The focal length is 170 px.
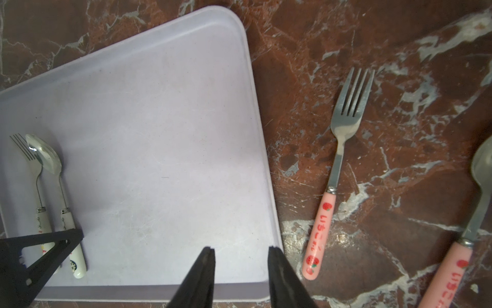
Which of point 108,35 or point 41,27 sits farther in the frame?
point 41,27

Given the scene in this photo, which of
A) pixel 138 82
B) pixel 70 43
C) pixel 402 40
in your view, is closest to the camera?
pixel 402 40

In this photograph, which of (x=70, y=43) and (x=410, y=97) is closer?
(x=410, y=97)

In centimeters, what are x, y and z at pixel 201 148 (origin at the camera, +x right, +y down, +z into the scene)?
(-4.4, -0.6, 18.5)

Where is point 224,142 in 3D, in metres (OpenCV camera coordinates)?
(-0.018, -0.012, 0.179)

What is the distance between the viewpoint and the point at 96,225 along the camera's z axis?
0.740 feet

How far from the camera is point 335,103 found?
0.514 ft

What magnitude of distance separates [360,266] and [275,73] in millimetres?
189

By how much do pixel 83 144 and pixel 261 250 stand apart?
24.9 cm

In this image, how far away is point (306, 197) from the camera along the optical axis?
0.169 m

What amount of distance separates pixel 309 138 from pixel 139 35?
7.95 inches

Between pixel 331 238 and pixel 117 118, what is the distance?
0.265m

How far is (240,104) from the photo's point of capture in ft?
0.566

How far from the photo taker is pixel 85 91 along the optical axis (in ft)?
0.695

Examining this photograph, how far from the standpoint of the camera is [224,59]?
172mm

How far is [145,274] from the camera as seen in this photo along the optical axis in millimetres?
214

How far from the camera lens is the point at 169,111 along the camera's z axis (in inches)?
7.46
